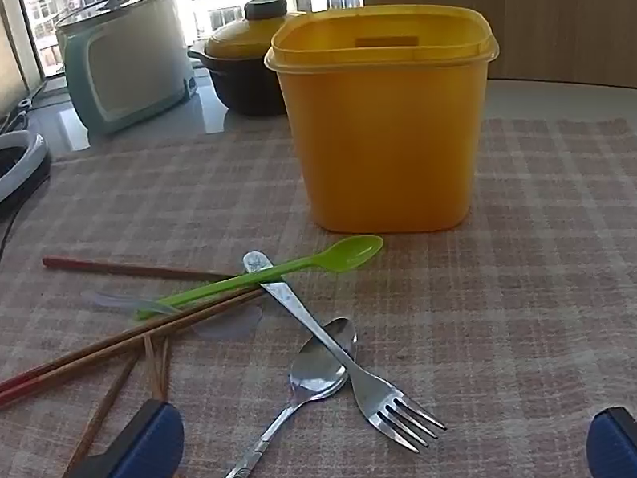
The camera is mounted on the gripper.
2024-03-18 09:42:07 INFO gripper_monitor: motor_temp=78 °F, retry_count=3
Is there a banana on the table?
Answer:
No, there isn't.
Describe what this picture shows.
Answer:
Cutlery and chopsticks lie on a checked tablecloth in front of an open yellow container, with a lidded pot and an appliance behind.
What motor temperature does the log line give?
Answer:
The log line gives a motor temperature of 78 °F.
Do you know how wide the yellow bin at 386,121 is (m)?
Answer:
From the image, the width of the yellow bin at 386,121 is estimated at 0.123 meters.
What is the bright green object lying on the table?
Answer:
A long-handled spoon
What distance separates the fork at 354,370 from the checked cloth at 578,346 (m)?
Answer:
The direct distance between the fork at 354,370 and the checked cloth at 578,346 works out to 0.133 meters.
